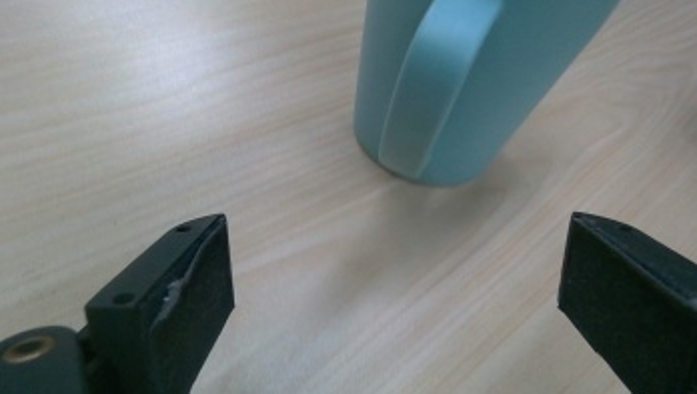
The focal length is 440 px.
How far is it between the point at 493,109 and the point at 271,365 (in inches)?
4.55

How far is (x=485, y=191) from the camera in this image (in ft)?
0.668

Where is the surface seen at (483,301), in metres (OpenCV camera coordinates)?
(0.053, 0.041, 0.168)

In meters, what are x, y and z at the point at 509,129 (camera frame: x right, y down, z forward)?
(0.064, -0.027, 0.172)

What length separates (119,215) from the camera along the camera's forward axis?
0.160 metres

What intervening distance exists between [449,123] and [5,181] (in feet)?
0.539

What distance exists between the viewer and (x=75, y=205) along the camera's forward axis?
159 mm

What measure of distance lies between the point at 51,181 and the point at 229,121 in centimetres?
7.3

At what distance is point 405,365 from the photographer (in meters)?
0.147

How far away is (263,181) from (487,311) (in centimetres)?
10.4

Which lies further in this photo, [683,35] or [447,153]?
[683,35]

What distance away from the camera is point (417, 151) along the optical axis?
0.136m

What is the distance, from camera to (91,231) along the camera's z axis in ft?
0.507

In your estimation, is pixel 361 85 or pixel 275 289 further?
pixel 361 85

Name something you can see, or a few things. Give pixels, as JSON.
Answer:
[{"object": "mug", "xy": [475, 65]}]

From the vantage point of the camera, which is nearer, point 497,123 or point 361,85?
point 497,123

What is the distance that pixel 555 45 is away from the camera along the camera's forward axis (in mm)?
134

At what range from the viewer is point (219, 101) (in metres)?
0.207
